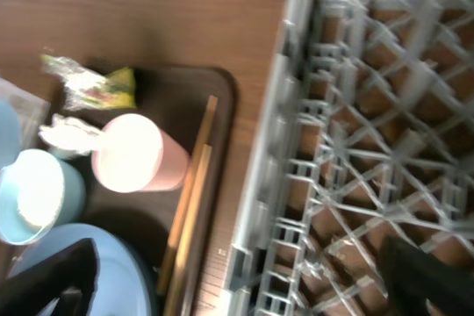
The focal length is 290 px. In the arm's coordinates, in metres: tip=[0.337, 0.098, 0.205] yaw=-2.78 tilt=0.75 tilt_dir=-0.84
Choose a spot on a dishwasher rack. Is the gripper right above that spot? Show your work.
Dishwasher rack: pixel (382, 132)
Where the gripper would land: (302, 242)
Offset right in the picture: about 0.082 m
Offset up in the picture: about 0.108 m
Picture right, in the arm's axes = (cos(yaw), sin(yaw)) = (cos(-2.78), sin(-2.78)) = (-0.935, -0.354)
Picture up, in the arm's axes = (-sin(yaw), cos(yaw)) = (0.354, -0.935)
Move = offset right * picture right + offset up * picture up = 0.082 * (-0.935, -0.354) + 0.108 * (0.354, -0.935) = (-0.038, -0.130) m
New position = tip + move = (0.337, 0.098) + (-0.038, -0.130) = (0.299, -0.032) m
Distance to move = sqrt((-0.038)^2 + (-0.130)^2) = 0.135 m
Lined up (within 0.02 m)? 0.135 >= 0.02, so no
